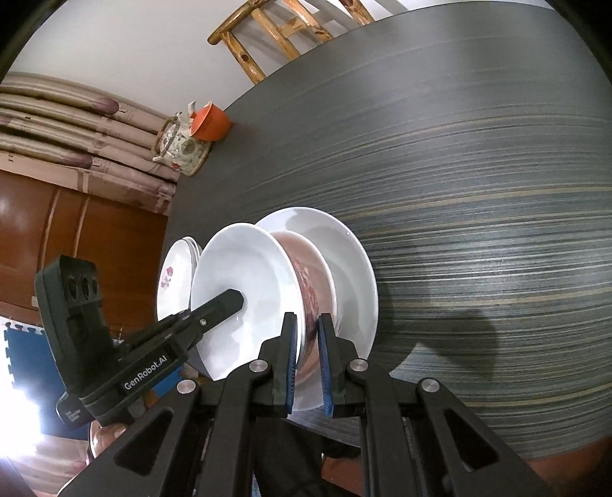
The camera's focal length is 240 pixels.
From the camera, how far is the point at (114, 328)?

0.787m.

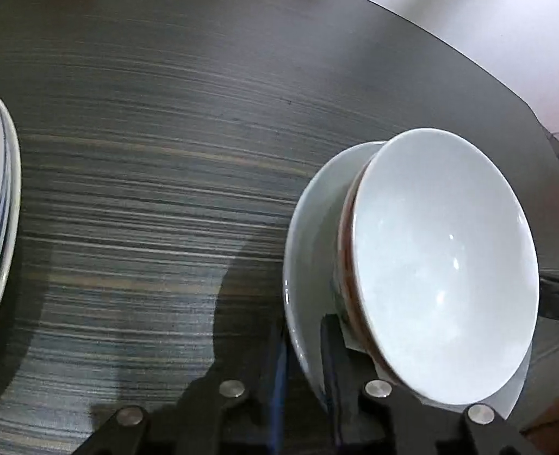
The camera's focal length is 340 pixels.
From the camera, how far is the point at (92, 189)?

0.149m.

